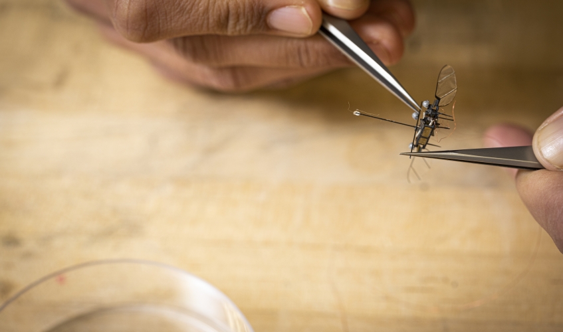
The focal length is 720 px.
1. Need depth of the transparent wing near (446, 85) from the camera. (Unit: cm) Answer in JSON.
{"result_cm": 18.9}
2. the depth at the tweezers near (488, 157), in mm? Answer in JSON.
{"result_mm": 177}
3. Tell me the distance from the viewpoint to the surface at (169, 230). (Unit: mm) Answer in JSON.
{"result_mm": 230}
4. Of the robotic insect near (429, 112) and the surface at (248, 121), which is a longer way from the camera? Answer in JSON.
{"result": "surface at (248, 121)"}
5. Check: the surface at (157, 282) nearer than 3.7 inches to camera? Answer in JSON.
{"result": false}
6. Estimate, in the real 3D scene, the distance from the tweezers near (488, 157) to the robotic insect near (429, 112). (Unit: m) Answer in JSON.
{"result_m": 0.020}
